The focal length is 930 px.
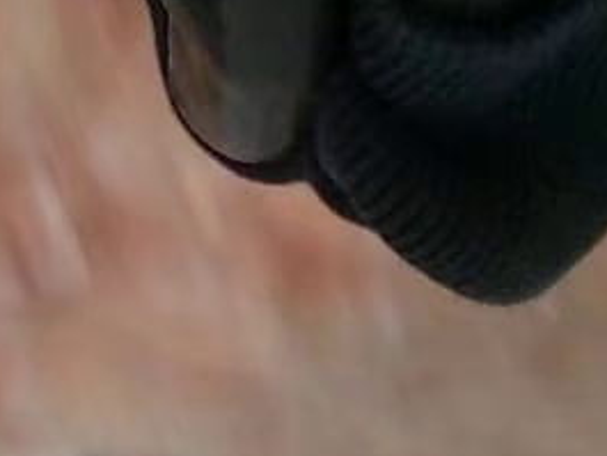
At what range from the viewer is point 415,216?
0.075 meters

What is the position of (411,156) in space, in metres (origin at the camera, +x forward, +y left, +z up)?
(0.071, -0.008, 0.006)

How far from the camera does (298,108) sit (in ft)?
0.239

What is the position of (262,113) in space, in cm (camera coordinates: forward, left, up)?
(7.4, 0.3, 0.9)

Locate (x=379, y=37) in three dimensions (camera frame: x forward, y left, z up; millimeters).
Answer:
(63, -5, 13)

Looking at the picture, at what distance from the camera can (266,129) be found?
0.251 feet

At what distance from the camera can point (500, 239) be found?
0.080 m

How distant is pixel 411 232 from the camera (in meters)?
0.076

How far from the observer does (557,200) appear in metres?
0.078

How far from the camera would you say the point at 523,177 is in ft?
0.247

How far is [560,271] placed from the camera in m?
0.091

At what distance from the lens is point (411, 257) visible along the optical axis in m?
0.079
